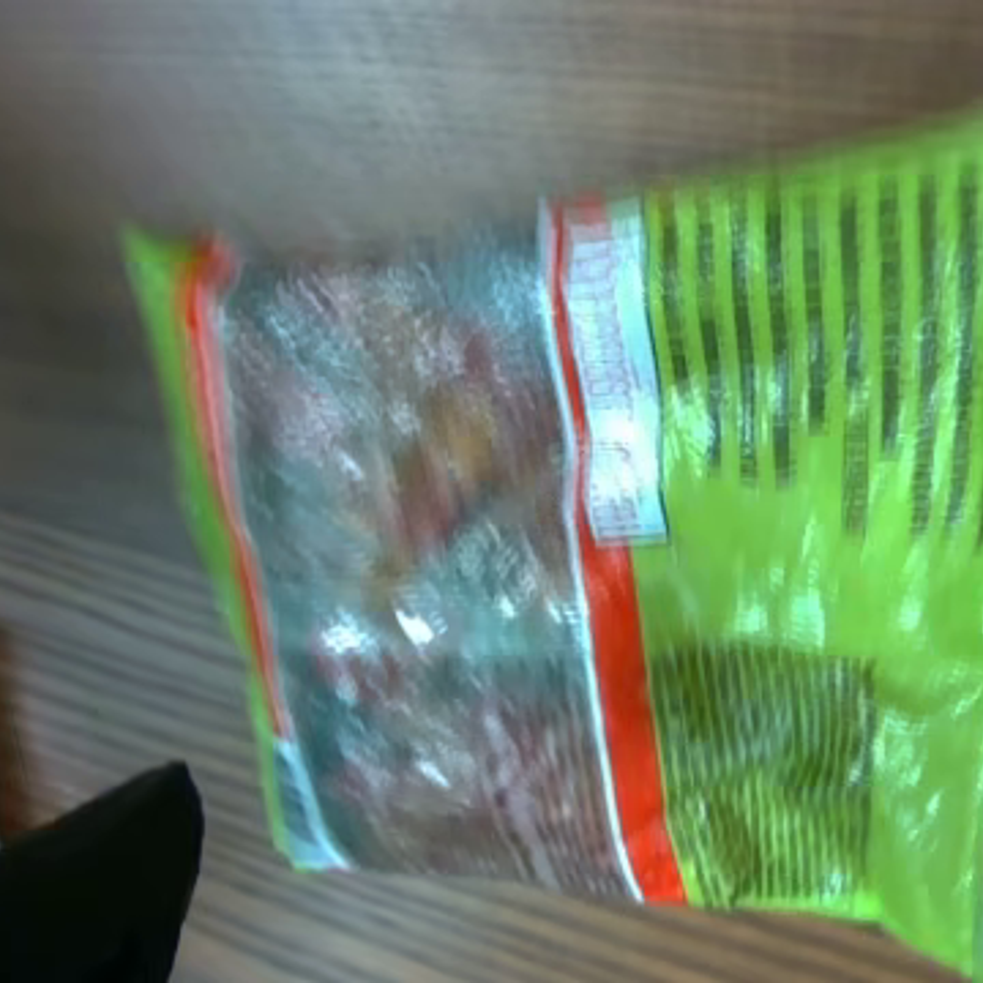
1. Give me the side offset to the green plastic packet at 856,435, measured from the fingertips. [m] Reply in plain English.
The left/right gap between the gripper fingers and the green plastic packet at 856,435 measures 0.035 meters right.
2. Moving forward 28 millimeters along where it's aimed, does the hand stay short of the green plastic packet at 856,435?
Yes
